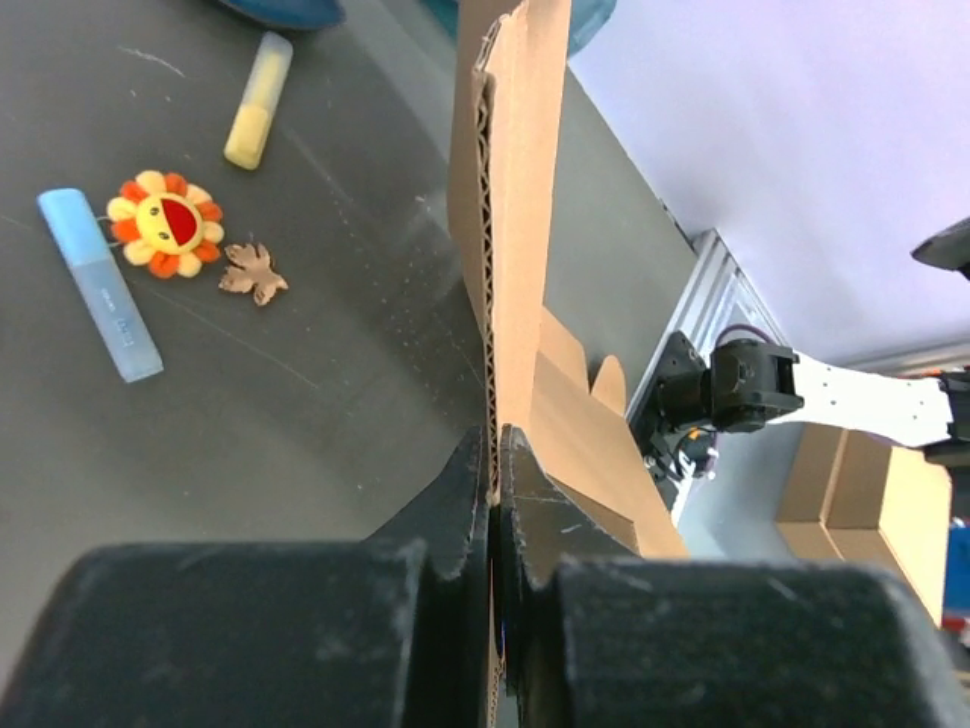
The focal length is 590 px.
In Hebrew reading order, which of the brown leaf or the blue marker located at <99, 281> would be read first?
the brown leaf

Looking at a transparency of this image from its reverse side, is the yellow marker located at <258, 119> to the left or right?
right

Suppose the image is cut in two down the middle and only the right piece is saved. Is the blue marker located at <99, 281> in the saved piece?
no

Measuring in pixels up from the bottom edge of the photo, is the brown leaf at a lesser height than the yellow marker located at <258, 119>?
yes

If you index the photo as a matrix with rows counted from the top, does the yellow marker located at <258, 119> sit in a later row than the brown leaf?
no

